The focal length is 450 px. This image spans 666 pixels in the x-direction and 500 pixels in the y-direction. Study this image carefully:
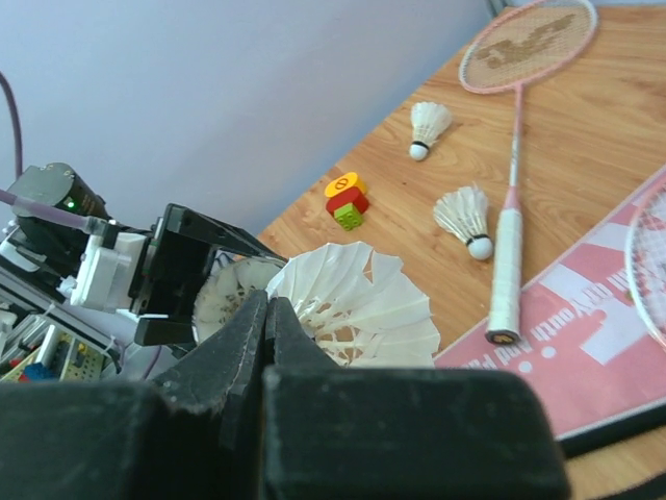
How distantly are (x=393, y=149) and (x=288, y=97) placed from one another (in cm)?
21.1

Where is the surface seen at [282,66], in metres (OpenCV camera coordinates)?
(-0.090, -0.322, 0.774)

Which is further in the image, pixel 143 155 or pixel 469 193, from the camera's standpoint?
pixel 143 155

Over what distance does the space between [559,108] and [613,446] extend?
1.434 feet

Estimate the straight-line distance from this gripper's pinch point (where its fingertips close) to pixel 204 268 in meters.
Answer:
0.258

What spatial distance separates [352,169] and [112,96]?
16.69 inches

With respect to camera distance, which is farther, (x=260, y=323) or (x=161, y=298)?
(x=161, y=298)

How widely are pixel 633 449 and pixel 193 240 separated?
0.378 metres

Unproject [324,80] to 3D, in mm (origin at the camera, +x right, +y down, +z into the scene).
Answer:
(-18, -309, 816)

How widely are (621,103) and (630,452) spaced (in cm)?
41.4

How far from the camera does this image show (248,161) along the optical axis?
823 mm

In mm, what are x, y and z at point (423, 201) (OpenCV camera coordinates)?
(128, -70, 664)

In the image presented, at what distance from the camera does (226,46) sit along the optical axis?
0.723 m

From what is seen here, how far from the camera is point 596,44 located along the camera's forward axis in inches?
26.10

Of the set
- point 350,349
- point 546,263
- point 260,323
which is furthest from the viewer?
point 546,263

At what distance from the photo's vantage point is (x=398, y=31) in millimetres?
833

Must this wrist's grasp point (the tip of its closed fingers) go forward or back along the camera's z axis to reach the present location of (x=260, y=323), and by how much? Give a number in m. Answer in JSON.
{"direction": "back", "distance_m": 0.038}

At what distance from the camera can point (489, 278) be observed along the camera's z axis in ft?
1.714

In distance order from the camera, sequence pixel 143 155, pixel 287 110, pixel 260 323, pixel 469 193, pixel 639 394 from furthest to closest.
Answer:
pixel 287 110 > pixel 143 155 > pixel 469 193 > pixel 639 394 > pixel 260 323

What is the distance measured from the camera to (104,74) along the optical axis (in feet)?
2.181

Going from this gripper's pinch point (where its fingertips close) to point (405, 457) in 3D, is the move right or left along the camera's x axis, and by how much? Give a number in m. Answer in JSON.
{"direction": "right", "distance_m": 0.026}

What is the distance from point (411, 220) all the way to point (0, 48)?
2.117 ft

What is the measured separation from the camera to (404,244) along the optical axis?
63.1 cm

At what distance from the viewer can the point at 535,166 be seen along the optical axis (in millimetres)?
588

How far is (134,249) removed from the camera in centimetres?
32.5

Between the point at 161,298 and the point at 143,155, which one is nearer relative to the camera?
the point at 161,298

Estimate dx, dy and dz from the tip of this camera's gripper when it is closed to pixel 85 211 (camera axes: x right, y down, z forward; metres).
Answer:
(-0.182, -0.048, 0.200)
